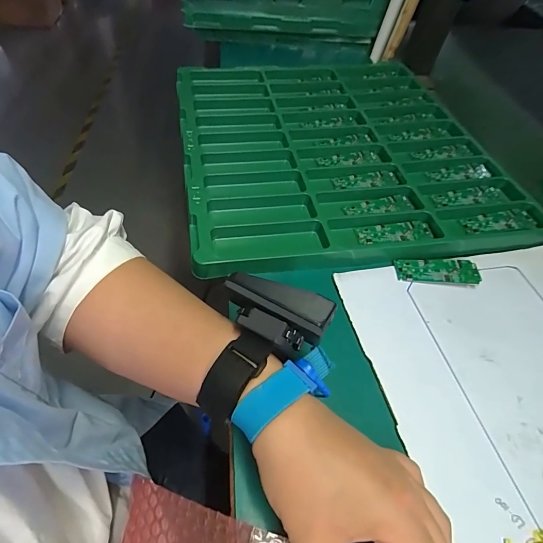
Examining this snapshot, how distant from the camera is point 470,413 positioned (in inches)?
10.59

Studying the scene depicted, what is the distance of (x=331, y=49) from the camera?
671 millimetres

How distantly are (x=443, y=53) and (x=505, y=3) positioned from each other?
337 mm

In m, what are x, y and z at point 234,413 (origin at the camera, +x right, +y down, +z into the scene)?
(-0.023, 0.085, 0.206)

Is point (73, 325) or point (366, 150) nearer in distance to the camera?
point (73, 325)

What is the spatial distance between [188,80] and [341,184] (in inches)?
11.81

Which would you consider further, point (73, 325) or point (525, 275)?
point (525, 275)

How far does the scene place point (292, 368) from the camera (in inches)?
8.46

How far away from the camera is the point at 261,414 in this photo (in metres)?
0.20

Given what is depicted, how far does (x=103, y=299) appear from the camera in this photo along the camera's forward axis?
0.24 metres

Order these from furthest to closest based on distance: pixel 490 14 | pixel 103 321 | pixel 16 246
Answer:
pixel 490 14 → pixel 103 321 → pixel 16 246

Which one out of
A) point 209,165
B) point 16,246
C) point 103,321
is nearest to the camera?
point 16,246

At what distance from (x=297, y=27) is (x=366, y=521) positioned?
717 mm

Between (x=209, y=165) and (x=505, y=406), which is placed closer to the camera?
(x=505, y=406)

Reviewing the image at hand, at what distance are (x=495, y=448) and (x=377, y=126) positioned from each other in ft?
1.28

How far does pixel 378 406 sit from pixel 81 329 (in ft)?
0.74

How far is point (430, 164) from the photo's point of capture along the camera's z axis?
44.8cm

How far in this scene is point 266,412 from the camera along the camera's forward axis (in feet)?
0.65

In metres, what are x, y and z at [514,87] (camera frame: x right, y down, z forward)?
(0.454, -0.346, 0.721)

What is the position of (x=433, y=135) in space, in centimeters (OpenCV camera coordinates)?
(20.9, -17.8, 48.9)

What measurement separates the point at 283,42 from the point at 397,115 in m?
0.29

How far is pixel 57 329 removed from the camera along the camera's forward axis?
9.85 inches

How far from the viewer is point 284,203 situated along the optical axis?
39.0cm
